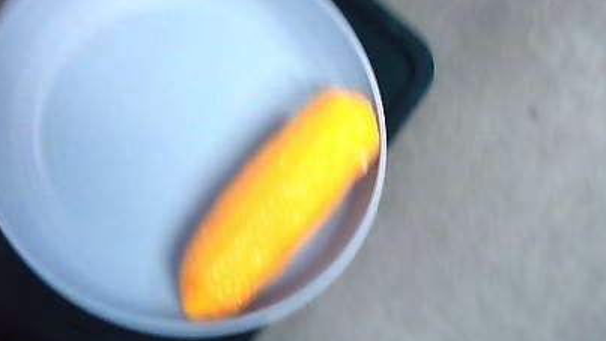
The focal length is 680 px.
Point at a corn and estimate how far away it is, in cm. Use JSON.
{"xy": [289, 187], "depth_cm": 34.3}
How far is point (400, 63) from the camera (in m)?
0.412
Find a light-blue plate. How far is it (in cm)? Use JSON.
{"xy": [142, 62], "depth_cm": 37.4}
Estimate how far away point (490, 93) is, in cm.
43.0
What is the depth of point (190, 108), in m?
0.377
